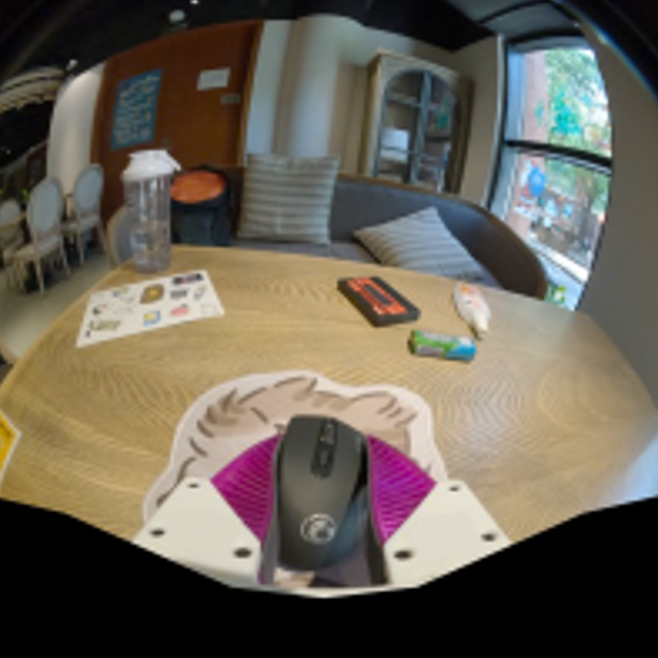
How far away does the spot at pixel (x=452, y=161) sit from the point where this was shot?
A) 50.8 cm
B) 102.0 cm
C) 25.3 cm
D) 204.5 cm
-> D)
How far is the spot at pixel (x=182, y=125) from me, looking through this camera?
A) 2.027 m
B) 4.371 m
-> A)
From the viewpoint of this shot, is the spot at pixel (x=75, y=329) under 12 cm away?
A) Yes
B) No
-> B)
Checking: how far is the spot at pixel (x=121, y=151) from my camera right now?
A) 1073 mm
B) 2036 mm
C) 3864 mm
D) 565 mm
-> B)
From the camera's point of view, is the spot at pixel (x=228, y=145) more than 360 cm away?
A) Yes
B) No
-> B)
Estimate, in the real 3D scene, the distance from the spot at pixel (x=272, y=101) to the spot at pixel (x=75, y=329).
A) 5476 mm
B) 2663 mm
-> B)
